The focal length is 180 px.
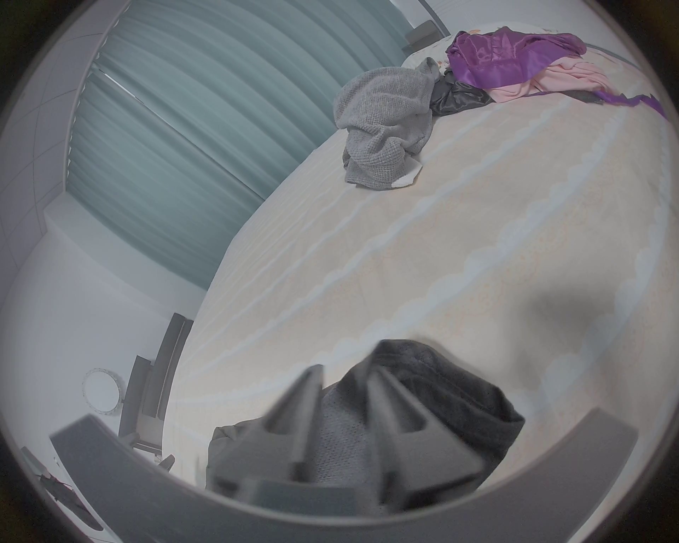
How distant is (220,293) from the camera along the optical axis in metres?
0.56

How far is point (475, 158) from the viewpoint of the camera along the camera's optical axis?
0.441ft

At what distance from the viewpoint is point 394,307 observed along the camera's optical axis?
12.4cm

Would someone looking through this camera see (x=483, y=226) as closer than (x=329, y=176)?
Yes

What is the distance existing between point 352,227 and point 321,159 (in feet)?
1.78

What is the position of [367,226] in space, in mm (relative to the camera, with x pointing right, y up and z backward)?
(30, 48, -193)

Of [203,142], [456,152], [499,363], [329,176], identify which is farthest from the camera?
[203,142]

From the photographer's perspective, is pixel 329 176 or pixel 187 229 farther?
pixel 187 229

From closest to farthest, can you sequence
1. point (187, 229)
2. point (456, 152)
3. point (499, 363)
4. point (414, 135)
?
point (499, 363), point (456, 152), point (414, 135), point (187, 229)

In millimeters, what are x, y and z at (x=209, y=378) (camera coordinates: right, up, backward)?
(-264, -217, -292)

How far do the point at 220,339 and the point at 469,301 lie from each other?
0.44 m

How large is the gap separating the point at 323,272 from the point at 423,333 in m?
0.13

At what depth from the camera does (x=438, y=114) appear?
0.22m

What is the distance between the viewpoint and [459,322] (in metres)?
0.09

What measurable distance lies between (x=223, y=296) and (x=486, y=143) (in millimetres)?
677

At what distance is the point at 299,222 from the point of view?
35.0cm

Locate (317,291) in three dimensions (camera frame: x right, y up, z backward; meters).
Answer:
(-0.023, -0.021, -0.195)

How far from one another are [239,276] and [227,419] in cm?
36.7

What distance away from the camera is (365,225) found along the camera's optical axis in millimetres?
196

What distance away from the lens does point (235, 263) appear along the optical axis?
0.63 metres

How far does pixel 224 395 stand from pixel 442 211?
36.5cm

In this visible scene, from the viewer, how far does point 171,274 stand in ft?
5.92

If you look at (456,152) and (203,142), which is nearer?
(456,152)
